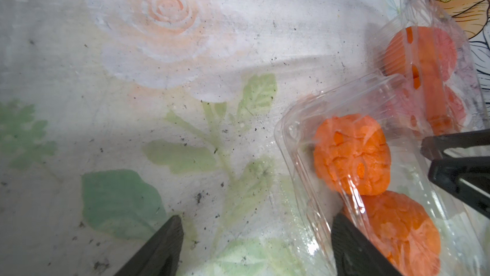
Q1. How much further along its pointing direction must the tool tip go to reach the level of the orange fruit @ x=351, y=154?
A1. 60 millimeters.

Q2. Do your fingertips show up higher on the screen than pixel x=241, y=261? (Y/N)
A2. Y.

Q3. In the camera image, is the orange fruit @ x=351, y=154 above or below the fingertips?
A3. Above.

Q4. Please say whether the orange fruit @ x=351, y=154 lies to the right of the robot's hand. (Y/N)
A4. Y.

